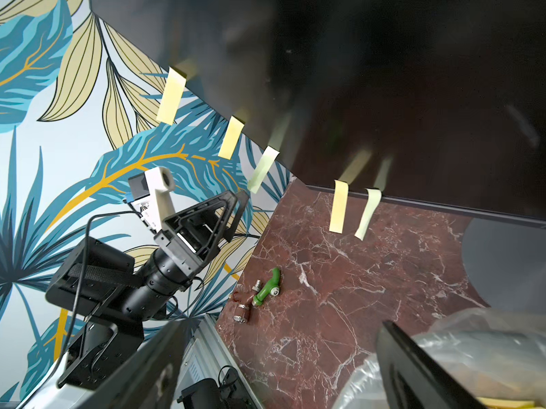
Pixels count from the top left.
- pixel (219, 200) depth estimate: 0.26 meters.
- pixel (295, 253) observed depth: 0.62 meters.
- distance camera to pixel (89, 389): 0.28 meters.
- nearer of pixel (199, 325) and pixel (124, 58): Pixel (124, 58).
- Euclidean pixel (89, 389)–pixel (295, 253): 0.44 meters.
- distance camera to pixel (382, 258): 0.45 meters.
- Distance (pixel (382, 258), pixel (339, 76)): 0.39 meters.
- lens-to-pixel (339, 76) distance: 0.16 meters.
